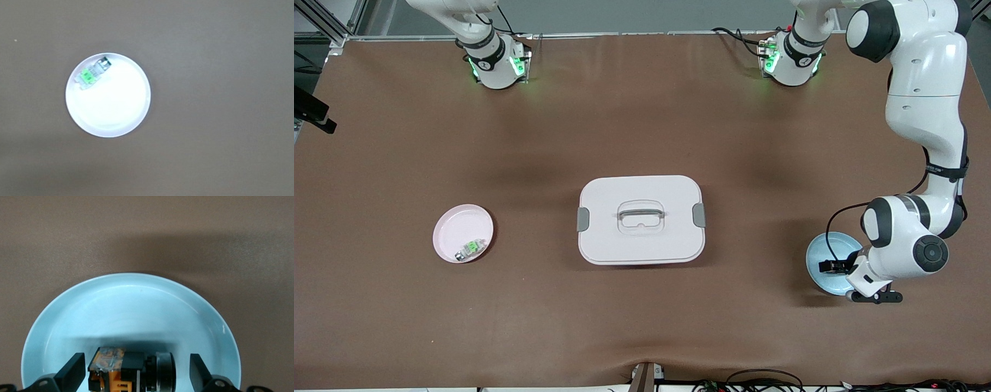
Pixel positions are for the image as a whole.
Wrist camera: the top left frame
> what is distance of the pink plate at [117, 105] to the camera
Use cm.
That's 66.4 centimeters.
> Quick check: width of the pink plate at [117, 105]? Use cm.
Just about 18.7 centimeters.
